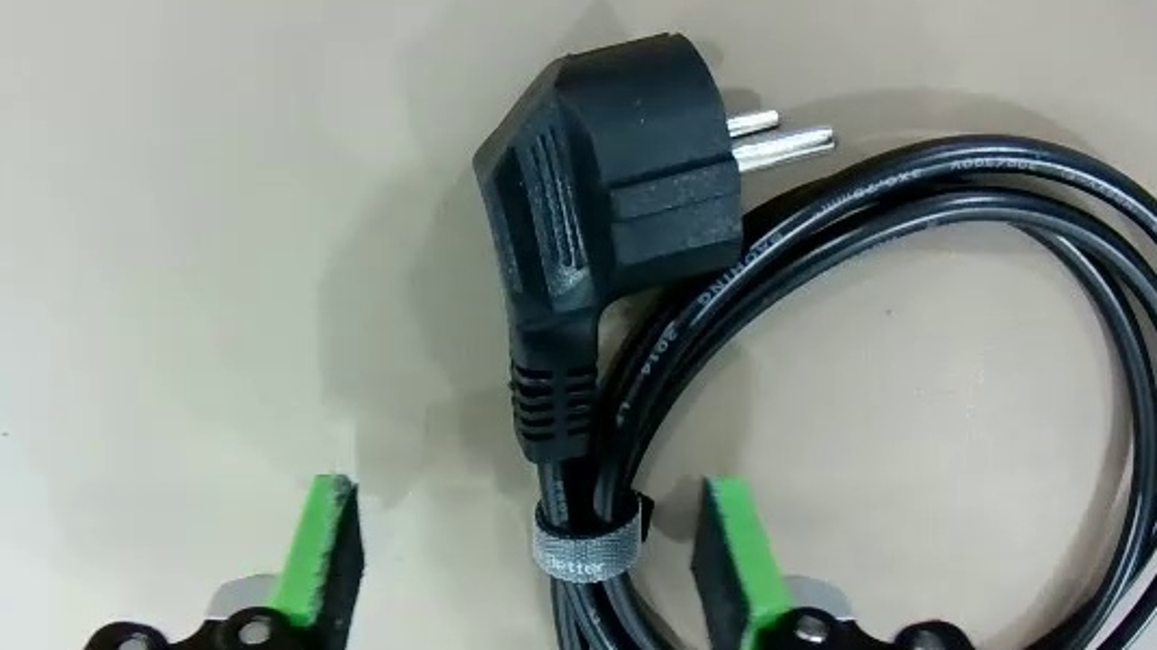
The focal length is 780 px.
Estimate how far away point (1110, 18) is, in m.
0.109
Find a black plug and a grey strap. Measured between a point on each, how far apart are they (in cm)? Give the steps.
Black plug: pixel (618, 206), depth ≈ 10.3 cm
Grey strap: pixel (579, 547), depth ≈ 13.6 cm
Gap across the image ≈ 5.6 cm
Depth gap = 13.6 - 10.3 = 3.3 cm
Straight-line distance = √(gap across the image² + depth gap²) = √(5.6² + 3.3²) = 6.5 cm
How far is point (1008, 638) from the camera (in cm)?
15.3
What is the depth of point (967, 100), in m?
0.119
